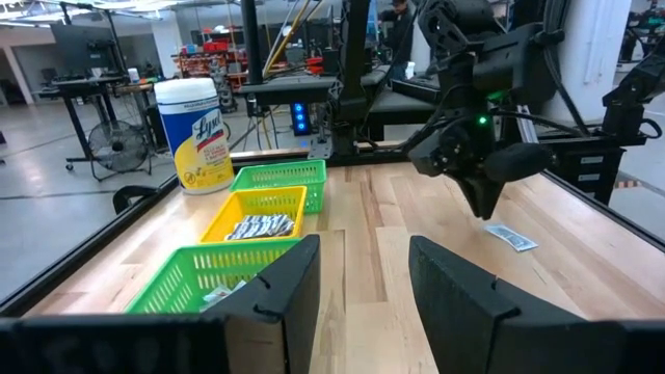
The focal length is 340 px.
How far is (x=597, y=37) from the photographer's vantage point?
3.25 metres

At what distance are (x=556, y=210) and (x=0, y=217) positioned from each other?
3.85 meters

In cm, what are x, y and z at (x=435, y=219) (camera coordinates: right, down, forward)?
(16.0, 4.7, 54.0)

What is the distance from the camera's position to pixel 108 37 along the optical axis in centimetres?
341.8

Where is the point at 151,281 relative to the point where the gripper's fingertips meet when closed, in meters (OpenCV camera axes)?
(-0.195, 0.071, 0.225)

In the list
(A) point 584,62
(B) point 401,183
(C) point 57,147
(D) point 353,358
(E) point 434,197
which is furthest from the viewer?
(C) point 57,147

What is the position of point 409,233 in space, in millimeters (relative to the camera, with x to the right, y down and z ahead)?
(112, 64, 509)

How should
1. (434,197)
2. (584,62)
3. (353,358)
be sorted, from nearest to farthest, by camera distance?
1. (353,358)
2. (434,197)
3. (584,62)

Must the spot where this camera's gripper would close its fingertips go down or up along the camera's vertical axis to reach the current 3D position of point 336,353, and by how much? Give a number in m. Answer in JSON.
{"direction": "down", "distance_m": 0.136}

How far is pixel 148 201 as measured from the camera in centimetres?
66.8

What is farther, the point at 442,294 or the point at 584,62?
the point at 584,62

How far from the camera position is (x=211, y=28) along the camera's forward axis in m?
4.22

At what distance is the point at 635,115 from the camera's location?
75.6 cm

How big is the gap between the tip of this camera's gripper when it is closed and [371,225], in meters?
0.43

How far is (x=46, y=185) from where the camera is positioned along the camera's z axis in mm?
3371

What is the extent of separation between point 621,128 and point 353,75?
0.63 m

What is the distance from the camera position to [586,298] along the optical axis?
36.0 centimetres

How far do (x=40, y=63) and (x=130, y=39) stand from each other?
5.224 feet

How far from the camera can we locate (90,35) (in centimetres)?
334.1

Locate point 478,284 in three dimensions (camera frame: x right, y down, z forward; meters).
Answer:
(0.031, 0.020, 0.072)

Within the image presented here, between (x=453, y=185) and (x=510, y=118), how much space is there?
0.846ft

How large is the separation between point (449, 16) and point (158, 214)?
0.59m

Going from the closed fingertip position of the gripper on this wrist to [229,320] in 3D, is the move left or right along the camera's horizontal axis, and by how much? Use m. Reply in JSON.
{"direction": "left", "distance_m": 0.022}

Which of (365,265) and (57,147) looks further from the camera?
(57,147)

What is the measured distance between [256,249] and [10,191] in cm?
429.2

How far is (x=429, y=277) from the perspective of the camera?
0.09 m

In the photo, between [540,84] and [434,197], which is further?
[434,197]
